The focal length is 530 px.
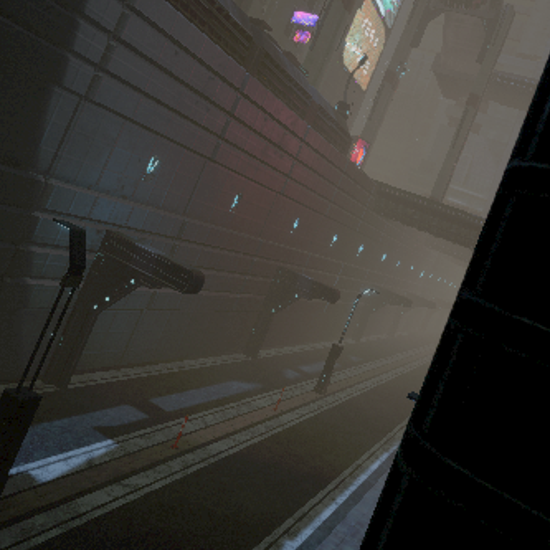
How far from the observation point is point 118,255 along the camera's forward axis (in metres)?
17.0

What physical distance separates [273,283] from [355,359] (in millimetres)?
12452

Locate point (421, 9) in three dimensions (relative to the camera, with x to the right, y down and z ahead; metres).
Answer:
(12.48, -22.73, 41.59)

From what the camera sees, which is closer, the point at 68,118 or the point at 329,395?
the point at 68,118

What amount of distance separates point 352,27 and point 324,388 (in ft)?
110

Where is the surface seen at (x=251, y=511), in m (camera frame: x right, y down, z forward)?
(-0.48, 6.01, 14.82)

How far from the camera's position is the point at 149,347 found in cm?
2211

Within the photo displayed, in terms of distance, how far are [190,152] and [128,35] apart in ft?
16.8

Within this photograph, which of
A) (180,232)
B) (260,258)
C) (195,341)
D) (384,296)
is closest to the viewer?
(180,232)

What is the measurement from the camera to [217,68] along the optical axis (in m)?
18.1

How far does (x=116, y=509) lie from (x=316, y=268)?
2112 cm

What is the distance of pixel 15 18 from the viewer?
12339 millimetres

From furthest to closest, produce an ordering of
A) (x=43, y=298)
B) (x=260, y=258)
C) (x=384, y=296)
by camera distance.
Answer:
(x=384, y=296) > (x=260, y=258) > (x=43, y=298)

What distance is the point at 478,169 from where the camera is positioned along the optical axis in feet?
196

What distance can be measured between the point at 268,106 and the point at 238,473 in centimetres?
1363

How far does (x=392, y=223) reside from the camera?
42.7 metres

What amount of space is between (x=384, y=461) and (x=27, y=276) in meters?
14.2

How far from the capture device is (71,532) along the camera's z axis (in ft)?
39.2

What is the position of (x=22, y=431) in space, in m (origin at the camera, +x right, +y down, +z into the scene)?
(-4.58, 2.82, 11.12)

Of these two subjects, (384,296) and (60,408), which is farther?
(384,296)

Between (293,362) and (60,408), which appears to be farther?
(293,362)

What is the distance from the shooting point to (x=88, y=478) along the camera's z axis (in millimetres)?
13822

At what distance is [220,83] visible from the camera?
18610 millimetres
